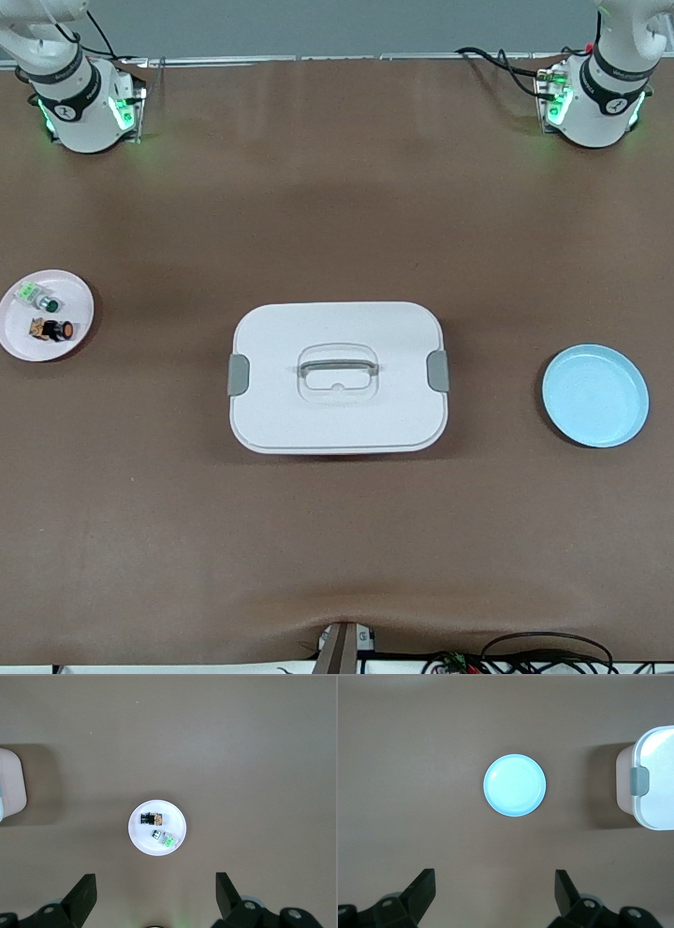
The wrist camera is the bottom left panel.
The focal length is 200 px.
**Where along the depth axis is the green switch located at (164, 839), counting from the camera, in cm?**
Approx. 63.8 cm.

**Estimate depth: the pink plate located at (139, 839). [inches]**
Approx. 26.0 in.

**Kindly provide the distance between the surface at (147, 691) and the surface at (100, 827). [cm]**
Approx. 44.3 cm.

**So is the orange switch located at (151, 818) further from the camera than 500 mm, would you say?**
Yes.

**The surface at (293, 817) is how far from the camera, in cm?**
Approx. 65.3 cm.

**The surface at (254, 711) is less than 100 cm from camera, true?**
Yes.

